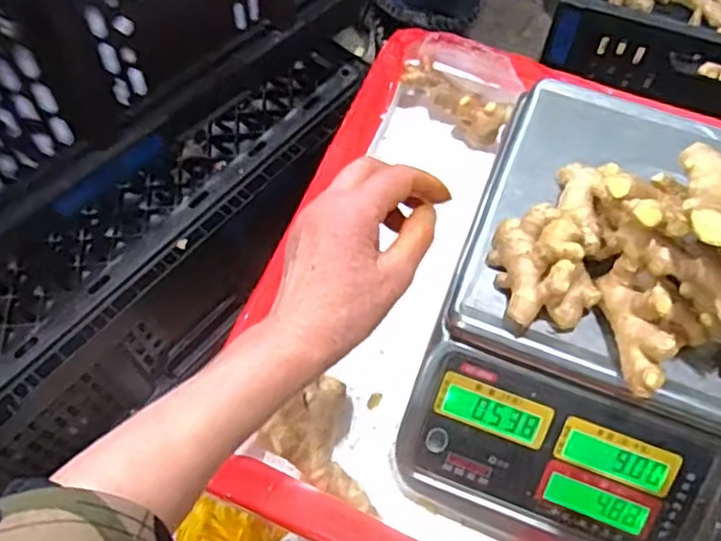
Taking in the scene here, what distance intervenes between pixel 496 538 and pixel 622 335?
17.9 cm

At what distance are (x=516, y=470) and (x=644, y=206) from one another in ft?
0.639

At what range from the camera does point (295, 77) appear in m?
0.712

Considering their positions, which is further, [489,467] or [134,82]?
[134,82]

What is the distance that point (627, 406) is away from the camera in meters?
0.423

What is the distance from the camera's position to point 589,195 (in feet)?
1.445

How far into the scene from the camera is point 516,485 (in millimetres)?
455

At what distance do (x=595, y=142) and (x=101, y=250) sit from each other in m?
0.427

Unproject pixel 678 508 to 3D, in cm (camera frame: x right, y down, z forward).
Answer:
(20.3, 15.2, 43.4)

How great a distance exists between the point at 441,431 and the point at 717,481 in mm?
173

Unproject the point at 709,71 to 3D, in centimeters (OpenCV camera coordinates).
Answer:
(49.4, -28.1, 96.3)

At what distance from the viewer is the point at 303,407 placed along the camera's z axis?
491mm

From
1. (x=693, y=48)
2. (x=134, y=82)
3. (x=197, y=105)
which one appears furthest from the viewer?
(x=693, y=48)

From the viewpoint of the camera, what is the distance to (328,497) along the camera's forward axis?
0.468m

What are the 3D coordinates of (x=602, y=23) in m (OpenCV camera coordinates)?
(0.274, -0.279, 0.771)

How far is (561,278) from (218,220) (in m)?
0.347

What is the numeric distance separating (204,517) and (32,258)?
29.4cm

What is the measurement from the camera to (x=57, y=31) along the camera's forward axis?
440mm

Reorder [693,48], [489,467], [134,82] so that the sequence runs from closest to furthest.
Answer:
[489,467]
[134,82]
[693,48]

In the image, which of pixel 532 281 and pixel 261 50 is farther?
pixel 261 50

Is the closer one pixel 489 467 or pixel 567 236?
pixel 567 236

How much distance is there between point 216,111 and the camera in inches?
23.83

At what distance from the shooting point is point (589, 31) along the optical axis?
78.0 centimetres
